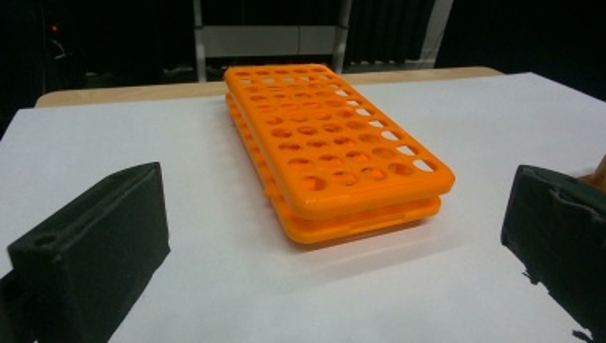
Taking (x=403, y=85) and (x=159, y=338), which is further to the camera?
(x=403, y=85)

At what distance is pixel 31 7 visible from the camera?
1081 mm

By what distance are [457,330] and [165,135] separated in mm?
300

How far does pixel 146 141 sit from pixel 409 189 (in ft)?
0.815

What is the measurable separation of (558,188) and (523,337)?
17.9 centimetres

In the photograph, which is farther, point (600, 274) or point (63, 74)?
point (63, 74)

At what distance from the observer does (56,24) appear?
5.450 feet

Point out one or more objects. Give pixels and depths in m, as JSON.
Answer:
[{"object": "orange rack", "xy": [331, 140], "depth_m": 0.277}]

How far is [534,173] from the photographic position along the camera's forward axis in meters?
0.078

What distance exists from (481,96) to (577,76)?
0.734 meters

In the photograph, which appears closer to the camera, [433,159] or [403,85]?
[433,159]

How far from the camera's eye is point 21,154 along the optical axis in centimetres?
29.9

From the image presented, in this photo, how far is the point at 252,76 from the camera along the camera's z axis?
377mm

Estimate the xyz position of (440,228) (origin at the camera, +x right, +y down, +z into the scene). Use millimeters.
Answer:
(108, 45, 275)

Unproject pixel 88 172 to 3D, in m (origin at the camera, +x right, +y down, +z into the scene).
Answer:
(-0.179, 0.001, 0.289)

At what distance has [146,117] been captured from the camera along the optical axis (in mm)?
375

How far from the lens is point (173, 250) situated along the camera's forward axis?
23.2 cm

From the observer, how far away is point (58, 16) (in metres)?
1.652
